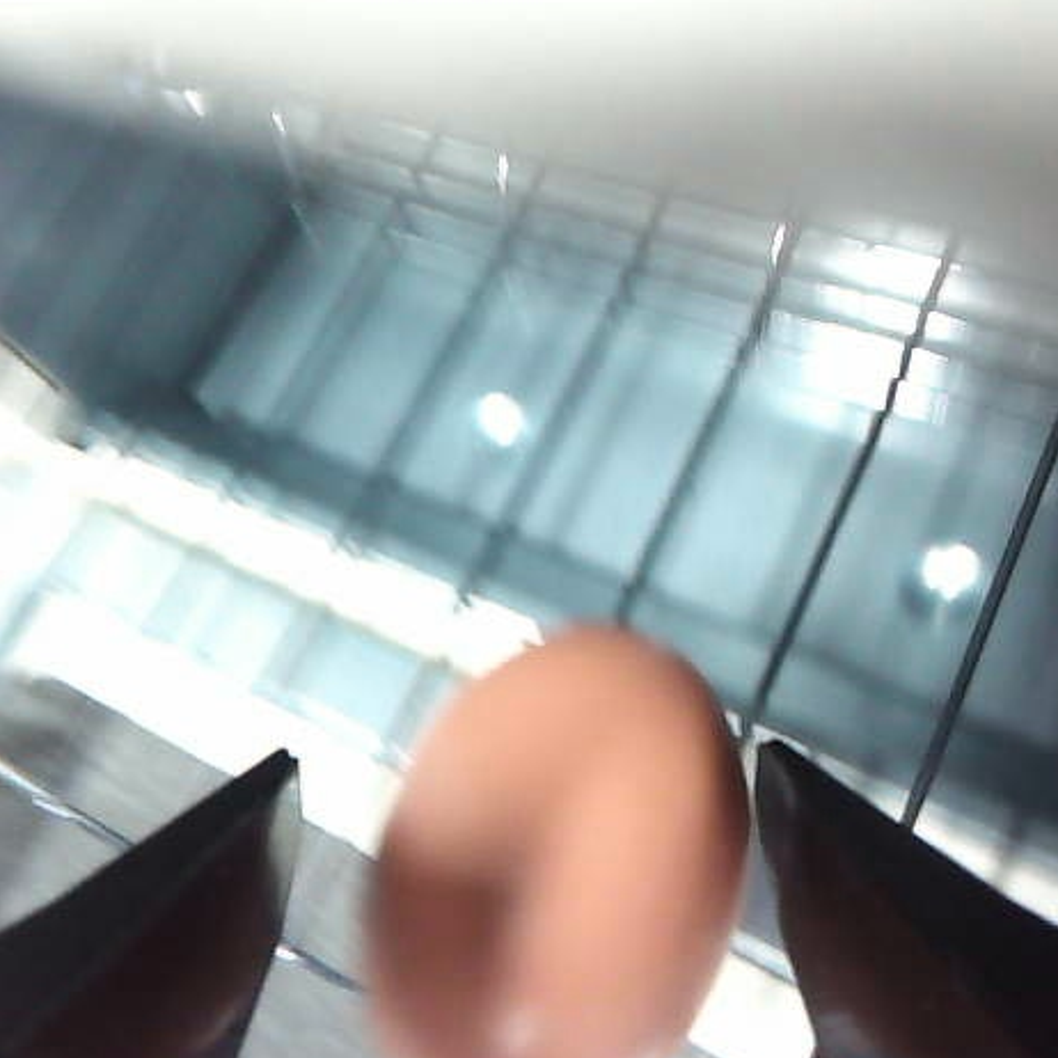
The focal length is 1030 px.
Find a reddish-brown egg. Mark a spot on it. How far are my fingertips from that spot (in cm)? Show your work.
Where the fingertips would meet: pixel (534, 778), depth ~ 12.3 cm
Reddish-brown egg: pixel (550, 917), depth ~ 10.7 cm
Forward = object depth - fingertip depth = 10.7 - 12.3 = -1.6 cm
Right of the fingertips ~ 0.1 cm
Down from the fingertips ~ 1.0 cm
Total distance = sqrt(forward**2 + right**2 + down**2) = sqrt((-1.6)**2 + 0.1**2 + 1.0**2) = 1.9 cm
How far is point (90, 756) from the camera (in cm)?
25.2
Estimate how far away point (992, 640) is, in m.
0.206
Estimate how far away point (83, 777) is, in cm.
25.1
